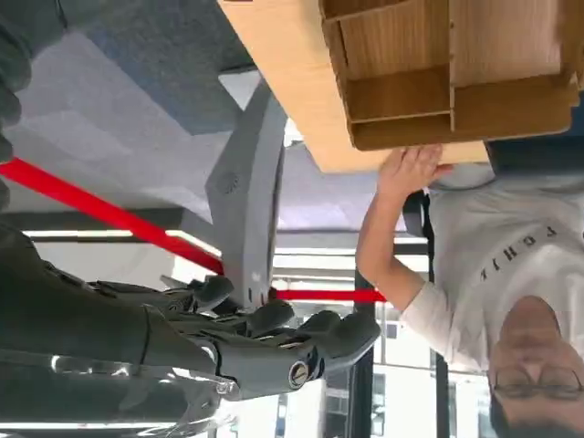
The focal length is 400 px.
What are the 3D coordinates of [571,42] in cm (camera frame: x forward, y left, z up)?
(33.8, -23.3, 14.8)

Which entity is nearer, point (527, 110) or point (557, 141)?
point (527, 110)

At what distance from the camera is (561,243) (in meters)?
0.79

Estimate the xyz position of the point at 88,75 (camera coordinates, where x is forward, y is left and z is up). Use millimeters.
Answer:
(1819, 960, 680)

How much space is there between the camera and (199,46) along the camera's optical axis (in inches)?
62.59

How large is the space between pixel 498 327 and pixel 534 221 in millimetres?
236

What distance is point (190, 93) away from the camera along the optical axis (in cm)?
189.0

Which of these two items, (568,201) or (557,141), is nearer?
(557,141)

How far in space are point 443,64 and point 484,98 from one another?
0.05 m

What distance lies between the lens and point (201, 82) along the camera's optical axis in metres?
1.80

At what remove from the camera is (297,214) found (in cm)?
328.4

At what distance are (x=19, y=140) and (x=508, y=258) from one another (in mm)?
2857

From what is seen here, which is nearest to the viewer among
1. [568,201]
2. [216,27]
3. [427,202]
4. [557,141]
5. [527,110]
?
[527,110]

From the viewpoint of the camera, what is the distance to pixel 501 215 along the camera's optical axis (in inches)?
35.17

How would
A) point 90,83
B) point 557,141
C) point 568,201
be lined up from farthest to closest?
point 90,83 → point 568,201 → point 557,141

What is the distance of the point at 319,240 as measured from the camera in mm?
3764

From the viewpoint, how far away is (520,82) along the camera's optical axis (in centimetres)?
38.0

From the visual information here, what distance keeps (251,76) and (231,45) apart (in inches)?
6.54

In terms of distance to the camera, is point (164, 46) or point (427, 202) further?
point (164, 46)

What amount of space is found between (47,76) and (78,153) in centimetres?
84.1

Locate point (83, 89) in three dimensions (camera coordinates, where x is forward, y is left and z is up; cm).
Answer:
(192.4, 104.4, 64.6)

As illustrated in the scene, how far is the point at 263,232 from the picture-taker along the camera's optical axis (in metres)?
1.58

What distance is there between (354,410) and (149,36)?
9.792 feet
